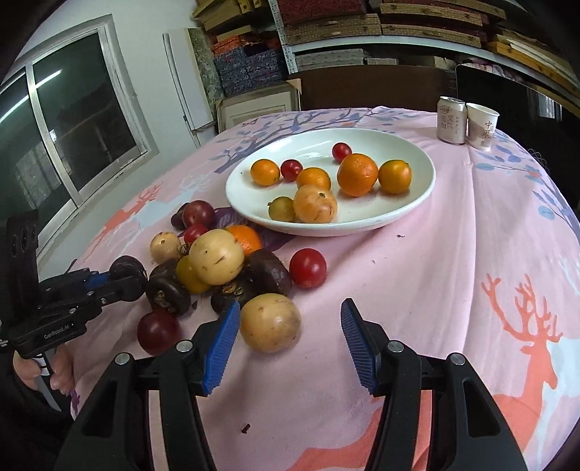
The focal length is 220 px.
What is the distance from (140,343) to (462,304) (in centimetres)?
24.5

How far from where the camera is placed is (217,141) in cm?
56.0

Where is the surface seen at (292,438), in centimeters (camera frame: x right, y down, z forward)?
(0.0, 10.9, 9.3)

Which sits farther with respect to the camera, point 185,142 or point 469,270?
point 185,142

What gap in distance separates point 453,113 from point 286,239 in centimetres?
38.9

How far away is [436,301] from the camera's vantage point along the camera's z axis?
13.4 centimetres

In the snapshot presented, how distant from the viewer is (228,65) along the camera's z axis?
3.803ft

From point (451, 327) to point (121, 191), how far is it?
144.6cm

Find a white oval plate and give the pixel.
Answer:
(417, 196)

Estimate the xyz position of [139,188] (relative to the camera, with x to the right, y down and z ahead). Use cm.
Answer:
(-91.4, -35.4, 108.8)

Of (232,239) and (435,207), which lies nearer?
(232,239)

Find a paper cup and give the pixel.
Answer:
[482,125]

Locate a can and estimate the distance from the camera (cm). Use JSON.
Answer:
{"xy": [450, 120], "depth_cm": 28.7}

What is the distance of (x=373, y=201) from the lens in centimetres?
22.3

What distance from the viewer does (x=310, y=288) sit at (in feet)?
0.565

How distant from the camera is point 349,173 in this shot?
212mm

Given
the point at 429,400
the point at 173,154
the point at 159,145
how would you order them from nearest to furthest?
the point at 429,400 → the point at 159,145 → the point at 173,154

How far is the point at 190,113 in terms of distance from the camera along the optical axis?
122.3 centimetres

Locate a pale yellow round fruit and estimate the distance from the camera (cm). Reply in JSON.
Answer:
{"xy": [270, 322], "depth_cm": 12.4}

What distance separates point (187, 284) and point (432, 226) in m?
0.233

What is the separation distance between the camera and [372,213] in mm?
209
